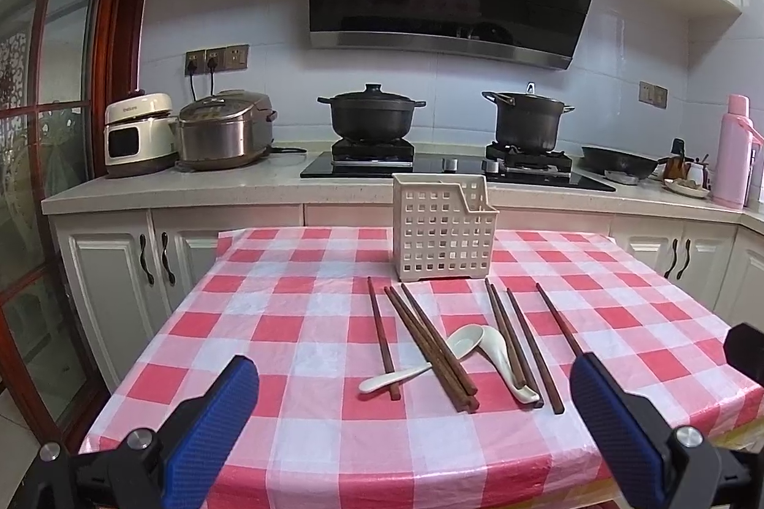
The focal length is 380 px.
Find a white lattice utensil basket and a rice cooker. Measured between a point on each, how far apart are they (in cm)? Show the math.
White lattice utensil basket: pixel (445, 222), depth ≈ 53.8 cm
Rice cooker: pixel (138, 136), depth ≈ 83.7 cm
Offset in the image plane ≈ 88.4 cm
Depth offset = 83.7 - 53.8 = 29.9 cm
Distance = sqrt(offset in the image plane^2 + depth offset^2) = sqrt(88.4^2 + 29.9^2) = 93.3 cm
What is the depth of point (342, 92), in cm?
123.1
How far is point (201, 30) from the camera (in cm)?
105.9
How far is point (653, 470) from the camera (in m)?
0.062
